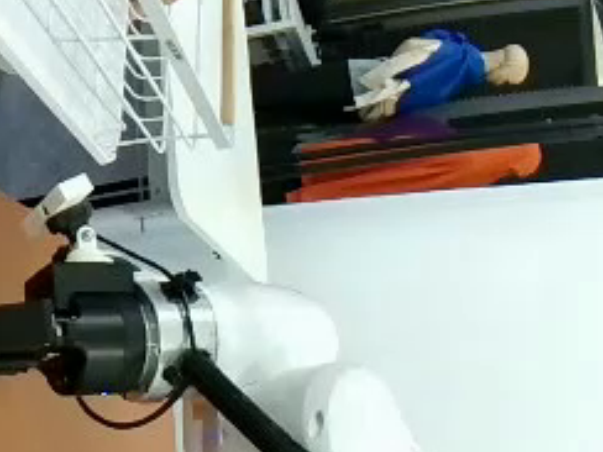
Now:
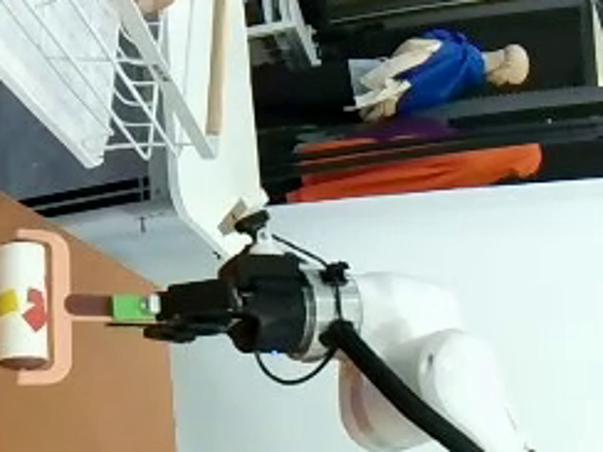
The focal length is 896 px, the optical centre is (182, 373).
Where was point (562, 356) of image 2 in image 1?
[561, 356]
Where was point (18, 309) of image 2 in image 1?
hidden
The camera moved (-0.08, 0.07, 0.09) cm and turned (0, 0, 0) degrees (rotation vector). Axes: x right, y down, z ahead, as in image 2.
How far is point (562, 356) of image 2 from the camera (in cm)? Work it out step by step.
In image 1: (561, 356)
Lens distortion: too large to triangulate
Depth by eye ≈ 151.4 cm
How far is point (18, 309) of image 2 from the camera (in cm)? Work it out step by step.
In image 1: hidden, so can't triangulate
Depth by eye ≈ 72.3 cm
